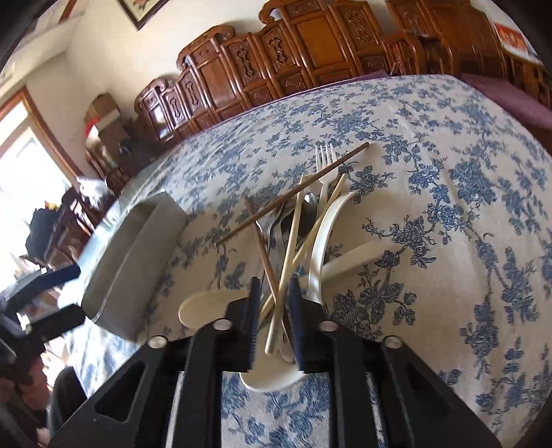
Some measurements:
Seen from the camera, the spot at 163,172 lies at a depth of 0.593 metres.
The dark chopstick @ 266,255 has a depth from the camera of 0.181 metres.
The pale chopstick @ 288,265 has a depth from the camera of 0.146 metres.
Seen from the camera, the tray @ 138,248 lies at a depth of 0.213 metres.
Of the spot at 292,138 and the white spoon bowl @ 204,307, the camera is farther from the spot at 292,138.
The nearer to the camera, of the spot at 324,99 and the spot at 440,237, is the spot at 440,237.
